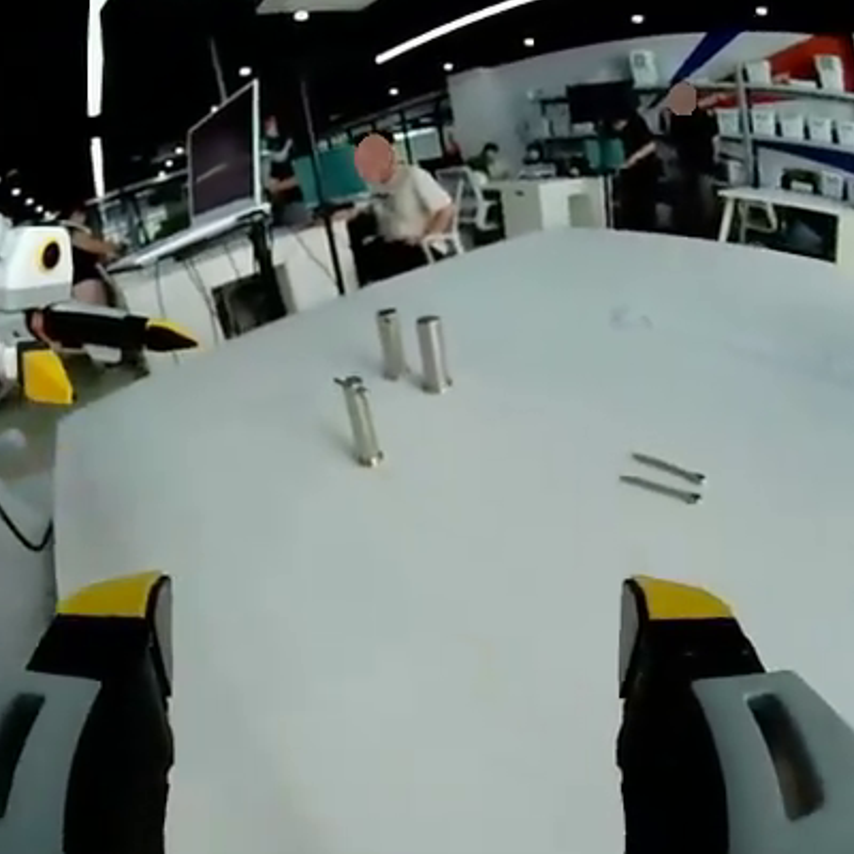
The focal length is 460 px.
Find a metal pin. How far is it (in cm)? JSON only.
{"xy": [428, 329], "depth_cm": 36.2}
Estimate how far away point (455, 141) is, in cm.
559.8
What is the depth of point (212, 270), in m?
1.890
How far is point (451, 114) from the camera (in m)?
5.513
